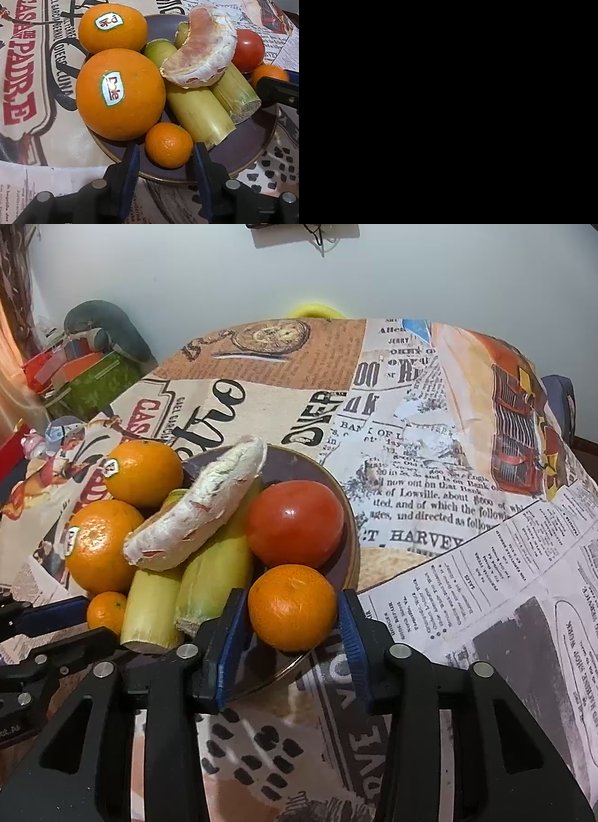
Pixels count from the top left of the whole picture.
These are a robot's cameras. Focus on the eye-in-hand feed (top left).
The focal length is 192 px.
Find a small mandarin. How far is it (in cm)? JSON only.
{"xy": [168, 144], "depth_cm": 12.1}
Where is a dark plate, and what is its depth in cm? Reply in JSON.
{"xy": [255, 144], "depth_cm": 14.9}
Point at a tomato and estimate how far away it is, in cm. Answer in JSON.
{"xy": [249, 50], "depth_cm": 16.7}
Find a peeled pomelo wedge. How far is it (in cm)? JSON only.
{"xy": [203, 54], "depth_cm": 13.4}
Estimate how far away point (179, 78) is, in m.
0.131
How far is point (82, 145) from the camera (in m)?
0.139
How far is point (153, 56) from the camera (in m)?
0.162
